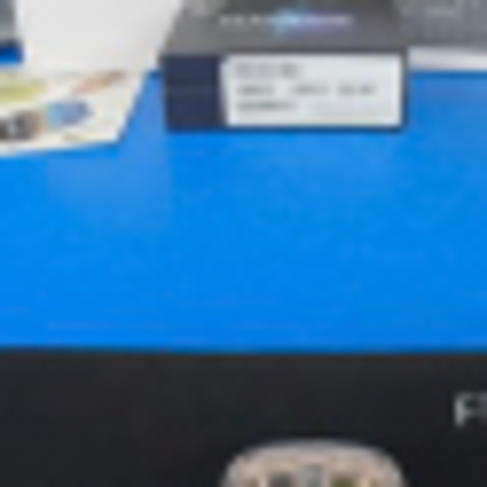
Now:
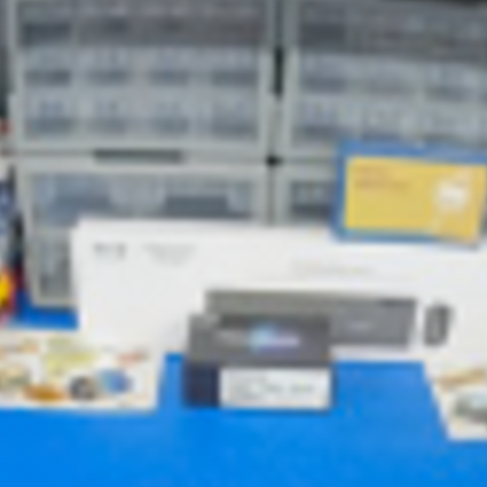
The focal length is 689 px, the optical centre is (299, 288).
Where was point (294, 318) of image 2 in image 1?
[340, 0]
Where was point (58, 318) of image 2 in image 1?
[3, 54]
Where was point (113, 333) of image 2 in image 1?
[73, 56]
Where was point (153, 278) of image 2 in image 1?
out of view
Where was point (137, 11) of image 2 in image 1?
out of view
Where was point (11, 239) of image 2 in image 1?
out of view
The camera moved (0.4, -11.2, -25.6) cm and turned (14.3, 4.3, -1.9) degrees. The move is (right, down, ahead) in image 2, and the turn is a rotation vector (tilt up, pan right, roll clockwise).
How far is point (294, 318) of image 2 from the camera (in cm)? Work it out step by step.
Same point in image 1: (340, 0)
Lens distortion: too large to triangulate
Estimated depth ≈ 72.8 cm
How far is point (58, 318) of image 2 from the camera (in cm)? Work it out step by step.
Same point in image 1: (3, 54)
Lens distortion: too large to triangulate
Estimated depth ≈ 80.5 cm
